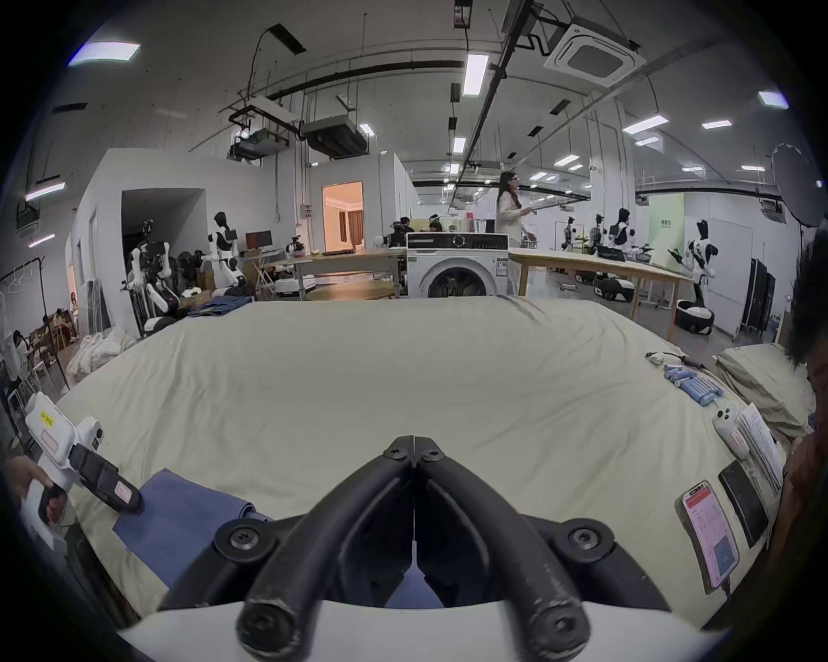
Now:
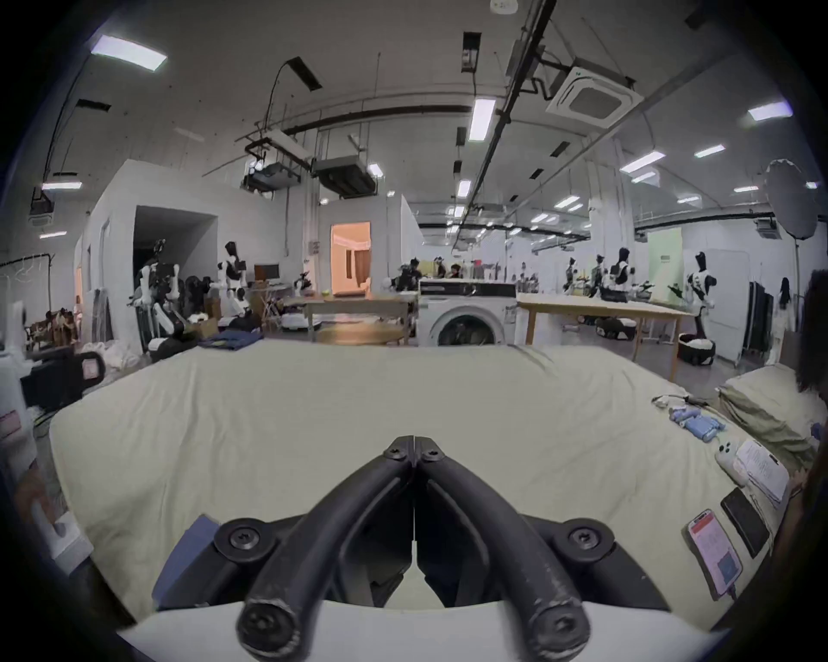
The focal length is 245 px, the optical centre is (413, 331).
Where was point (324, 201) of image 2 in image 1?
[314, 163]
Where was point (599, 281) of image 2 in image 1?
[598, 241]
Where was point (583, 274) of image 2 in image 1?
[582, 234]
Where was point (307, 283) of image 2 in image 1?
[299, 247]
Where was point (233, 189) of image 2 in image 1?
[220, 160]
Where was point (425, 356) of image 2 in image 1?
[412, 309]
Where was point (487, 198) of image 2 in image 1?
[484, 155]
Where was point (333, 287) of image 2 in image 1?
[326, 249]
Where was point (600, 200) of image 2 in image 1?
[601, 160]
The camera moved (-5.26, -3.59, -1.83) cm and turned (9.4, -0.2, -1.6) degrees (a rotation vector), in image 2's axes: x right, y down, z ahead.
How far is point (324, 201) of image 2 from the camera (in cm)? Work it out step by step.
In image 1: (314, 163)
Lens distortion: too large to triangulate
Depth by eye ≈ 591.7 cm
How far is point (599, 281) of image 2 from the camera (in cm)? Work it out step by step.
In image 1: (598, 241)
Lens distortion: too large to triangulate
Depth by eye ≈ 417.9 cm
